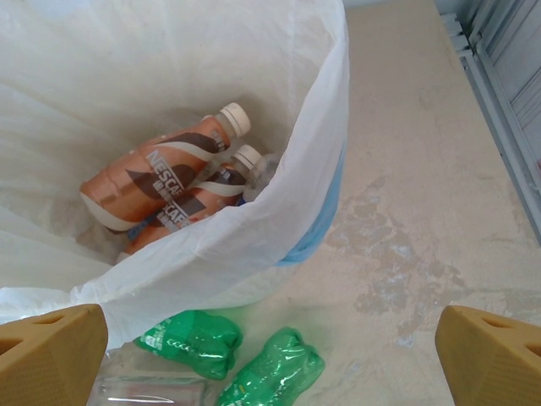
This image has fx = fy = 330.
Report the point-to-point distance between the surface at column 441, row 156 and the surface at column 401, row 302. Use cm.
Estimated: 19.8 centimeters.

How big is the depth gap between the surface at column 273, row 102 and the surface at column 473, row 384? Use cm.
The surface at column 273, row 102 sits 24.4 centimeters further back.

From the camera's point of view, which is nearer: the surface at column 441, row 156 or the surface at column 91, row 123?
The surface at column 91, row 123 is closer to the camera.

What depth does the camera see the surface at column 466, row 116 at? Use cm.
45.2 centimeters.

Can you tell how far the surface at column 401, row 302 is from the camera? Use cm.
The camera is 38.1 centimeters from the surface at column 401, row 302.

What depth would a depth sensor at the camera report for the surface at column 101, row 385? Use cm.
Roughly 35.5 centimeters from the viewpoint.

